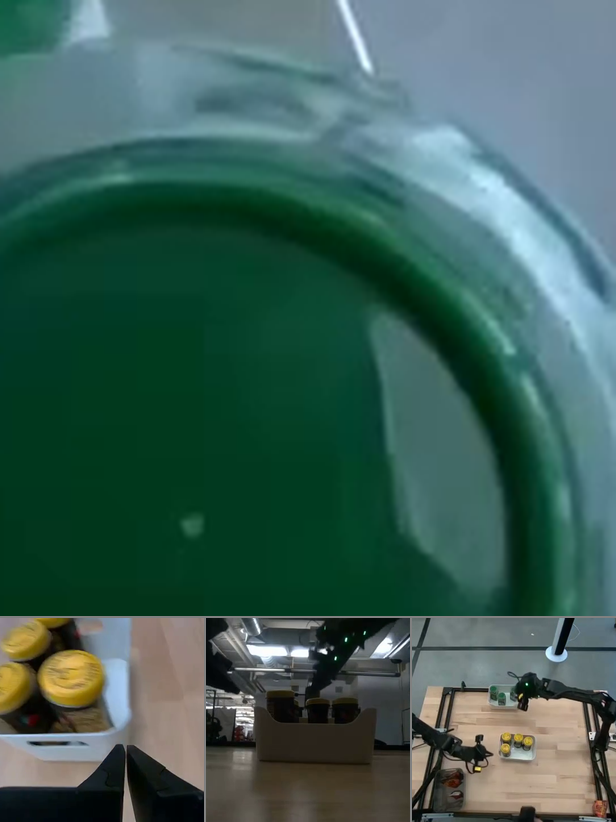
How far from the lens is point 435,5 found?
1655mm

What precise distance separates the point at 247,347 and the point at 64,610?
15mm

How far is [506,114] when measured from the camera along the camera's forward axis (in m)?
1.649

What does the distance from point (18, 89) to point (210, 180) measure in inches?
0.51

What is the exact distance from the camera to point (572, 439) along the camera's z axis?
7.1 centimetres

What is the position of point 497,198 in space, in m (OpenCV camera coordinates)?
(0.009, -0.006, 0.074)

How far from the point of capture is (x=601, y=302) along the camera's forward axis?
0.246ft

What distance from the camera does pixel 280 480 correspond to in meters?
0.066

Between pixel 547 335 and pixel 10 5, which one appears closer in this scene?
pixel 547 335

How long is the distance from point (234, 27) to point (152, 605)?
10.30 inches

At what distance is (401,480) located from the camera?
0.068 m

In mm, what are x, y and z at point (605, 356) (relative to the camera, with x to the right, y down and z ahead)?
(14, 2, 74)

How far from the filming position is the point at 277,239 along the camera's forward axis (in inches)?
2.66

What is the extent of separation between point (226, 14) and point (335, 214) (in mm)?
257

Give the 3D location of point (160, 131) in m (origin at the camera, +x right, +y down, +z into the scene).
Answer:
(-0.007, -0.009, 0.069)

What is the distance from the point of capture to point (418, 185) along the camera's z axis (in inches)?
2.83

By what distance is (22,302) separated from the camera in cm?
6.4
